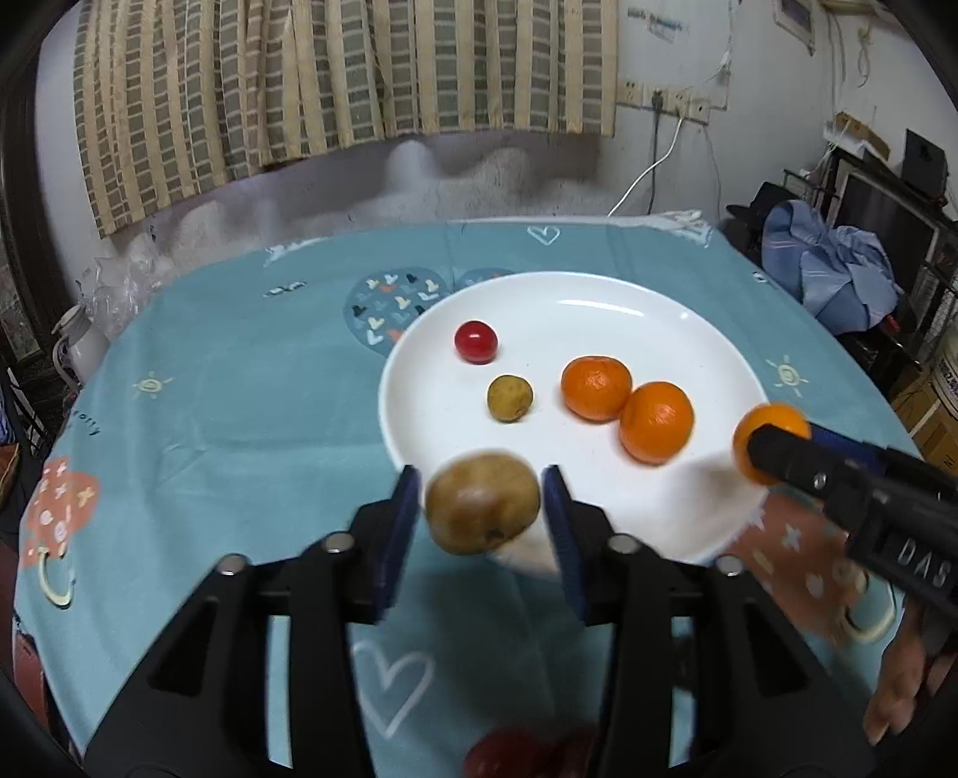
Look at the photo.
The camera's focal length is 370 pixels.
Calling sorted(objects, key=lambda o: o.y) on pixel coordinates with y pointing down, which is first, the large brown fruit at (482, 509) or the cherry tomato at (475, 342)?
A) the cherry tomato B) the large brown fruit
=> A)
If someone viewed this photo upside down, would the large brown fruit at (482, 509) look higher than the cherry tomato at (475, 342) to them?
A) no B) yes
=> B)
